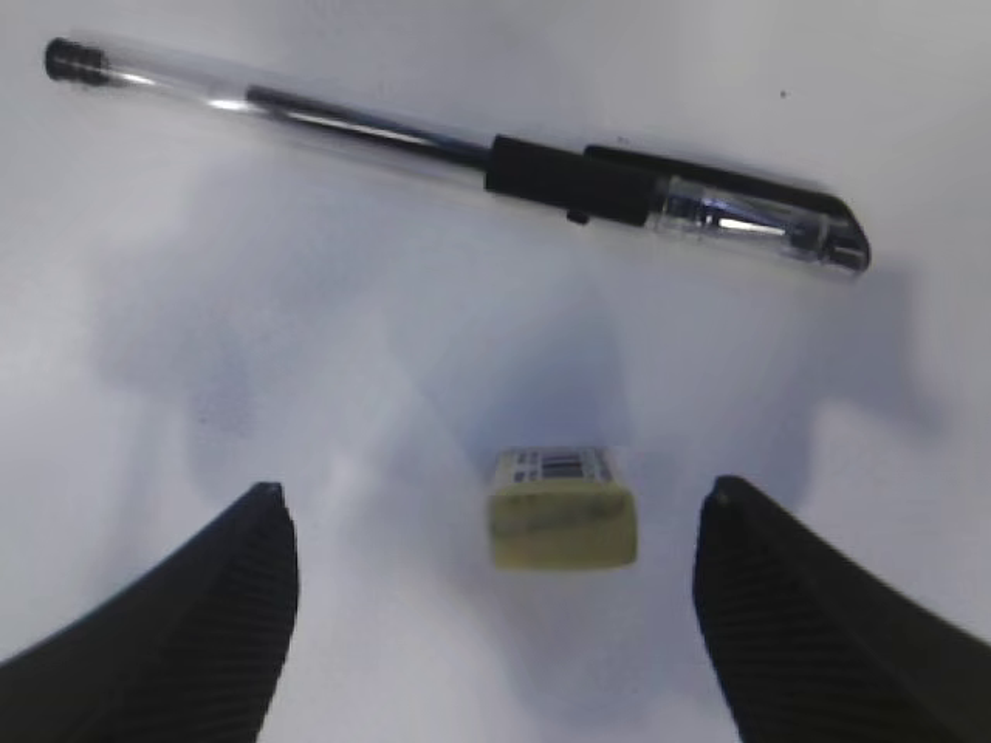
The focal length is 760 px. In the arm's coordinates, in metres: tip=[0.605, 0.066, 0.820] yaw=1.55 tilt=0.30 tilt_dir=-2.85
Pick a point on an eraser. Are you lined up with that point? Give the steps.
Eraser: at (565, 508)
Where the gripper would land: (491, 502)
Error right in the image: about 0.012 m
Error up in the image: about 0.001 m
Image right, in the arm's axes = (cos(yaw), sin(yaw)) = (cos(1.55), sin(1.55)) = (0.021, 1.000)
Image up, in the arm's axes = (-sin(yaw), cos(yaw)) = (-1.000, 0.021)
Move = error right * image right + error up * image up = 0.012 * (0.021, 1.000) + 0.001 * (-1.000, 0.021) = (-0.001, 0.012) m
New position = tip + move = (0.605, 0.066) + (-0.001, 0.012) = (0.604, 0.078) m
Length of the move = sqrt((-0.001)^2 + 0.012^2) = 0.012 m
Lined up (within 0.02 m)? 0.012 < 0.02, so yes
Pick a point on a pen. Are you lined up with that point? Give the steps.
Pen: at (466, 150)
Where the gripper would land: (491, 502)
Error right in the image: about -0.006 m
Error up in the image: about 0.058 m
Image right, in the arm's axes = (cos(yaw), sin(yaw)) = (cos(1.55), sin(1.55)) = (0.021, 1.000)
Image up, in the arm's axes = (-sin(yaw), cos(yaw)) = (-1.000, 0.021)
Move = error right * image right + error up * image up = -0.006 * (0.021, 1.000) + 0.058 * (-1.000, 0.021) = (-0.058, -0.005) m
New position = tip + move = (0.605, 0.066) + (-0.058, -0.005) = (0.547, 0.061) m
Length of the move = sqrt((-0.058)^2 + (-0.005)^2) = 0.058 m
Lined up (within 0.02 m)? 0.058 >= 0.02, so no
